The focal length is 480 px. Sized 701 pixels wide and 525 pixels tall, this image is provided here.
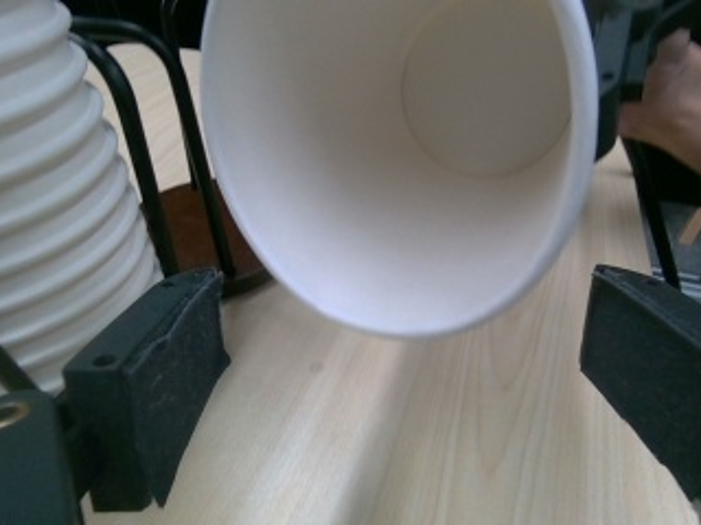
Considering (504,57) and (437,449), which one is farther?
(437,449)

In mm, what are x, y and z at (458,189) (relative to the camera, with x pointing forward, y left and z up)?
(153, -35, 24)

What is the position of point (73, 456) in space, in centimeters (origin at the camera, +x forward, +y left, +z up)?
(6.1, 3.6, -2.5)

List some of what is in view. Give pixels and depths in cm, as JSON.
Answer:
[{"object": "cup", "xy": [395, 165], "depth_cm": 15.1}]

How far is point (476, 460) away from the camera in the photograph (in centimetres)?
17.8

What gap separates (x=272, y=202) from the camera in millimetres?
118

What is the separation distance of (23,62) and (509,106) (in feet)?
0.437

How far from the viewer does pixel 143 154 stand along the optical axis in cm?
16.5

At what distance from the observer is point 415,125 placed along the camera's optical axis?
0.527 feet

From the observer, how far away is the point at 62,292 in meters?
0.141

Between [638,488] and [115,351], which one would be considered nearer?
[115,351]

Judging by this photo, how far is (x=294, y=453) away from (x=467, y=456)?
6.6 cm

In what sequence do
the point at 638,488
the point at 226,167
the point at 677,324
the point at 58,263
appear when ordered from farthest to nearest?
the point at 638,488 > the point at 58,263 > the point at 226,167 > the point at 677,324

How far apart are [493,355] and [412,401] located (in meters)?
0.046

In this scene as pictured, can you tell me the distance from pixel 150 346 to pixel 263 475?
124 mm

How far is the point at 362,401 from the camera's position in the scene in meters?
0.198

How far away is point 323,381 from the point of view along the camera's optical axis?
0.676 ft

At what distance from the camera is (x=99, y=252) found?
0.483 ft
